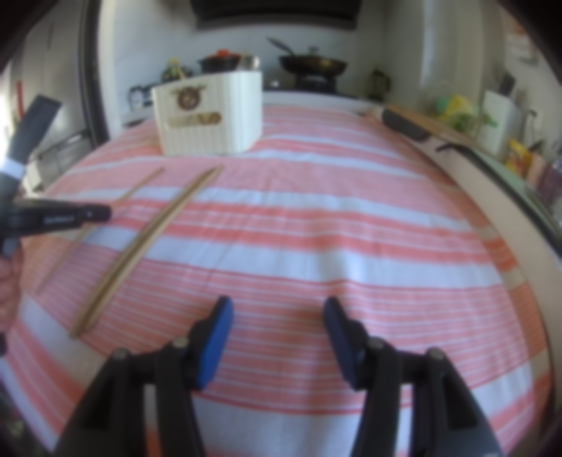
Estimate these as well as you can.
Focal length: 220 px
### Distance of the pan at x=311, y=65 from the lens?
0.650 metres or so.

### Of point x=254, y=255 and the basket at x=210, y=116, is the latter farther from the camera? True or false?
true

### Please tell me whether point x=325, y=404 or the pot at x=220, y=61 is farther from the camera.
That's the pot at x=220, y=61.

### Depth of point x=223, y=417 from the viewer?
0.076 metres.

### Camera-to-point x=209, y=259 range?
That's 0.151 metres.

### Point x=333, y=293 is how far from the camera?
I'd say 0.131 metres.

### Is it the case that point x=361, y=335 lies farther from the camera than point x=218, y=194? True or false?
false

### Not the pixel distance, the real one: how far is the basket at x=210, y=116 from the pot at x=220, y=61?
~0.772 metres

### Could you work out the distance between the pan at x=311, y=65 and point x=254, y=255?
It comes to 0.898 metres.

